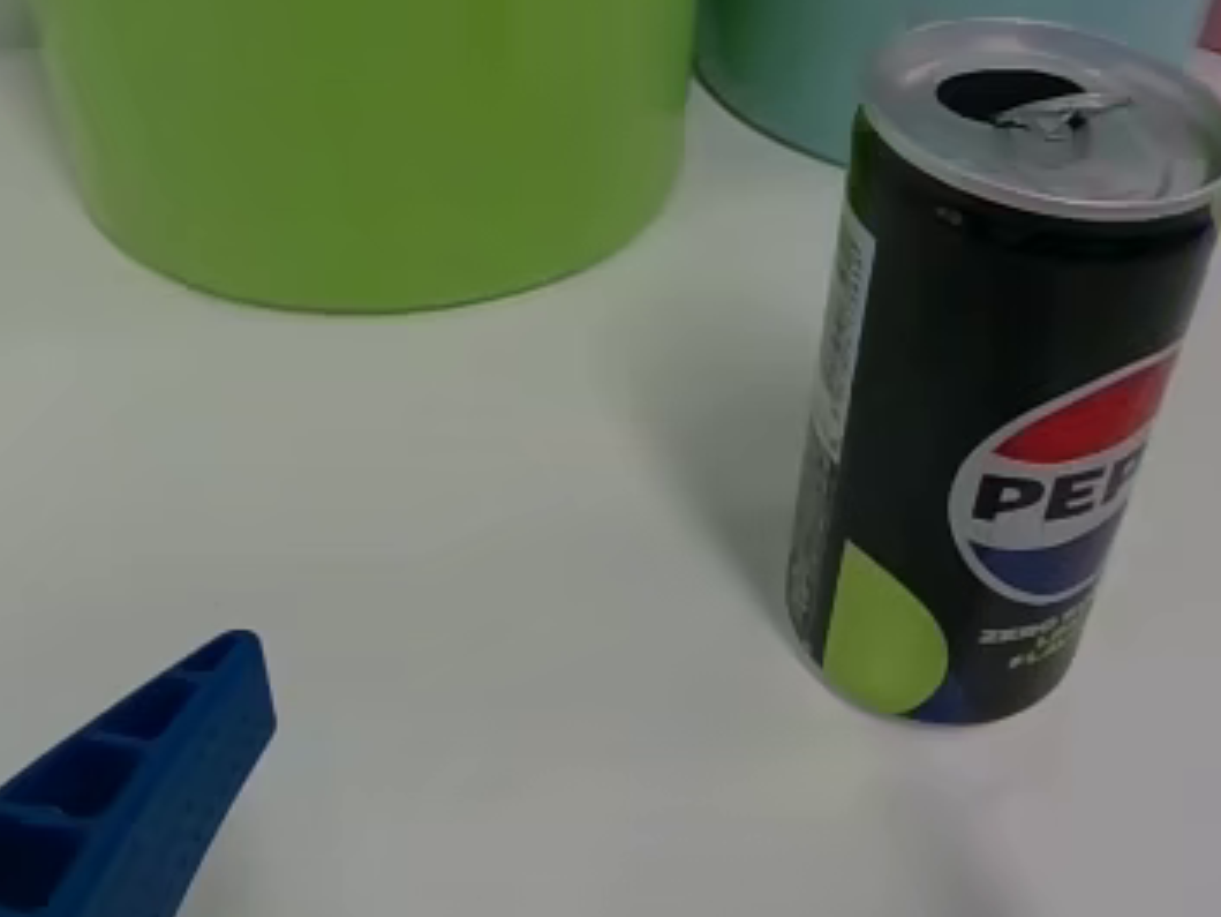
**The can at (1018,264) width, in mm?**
Something like 48 mm.

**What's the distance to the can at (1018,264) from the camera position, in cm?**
Depth: 16.9 cm.

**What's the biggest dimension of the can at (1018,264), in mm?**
Probably 112 mm.

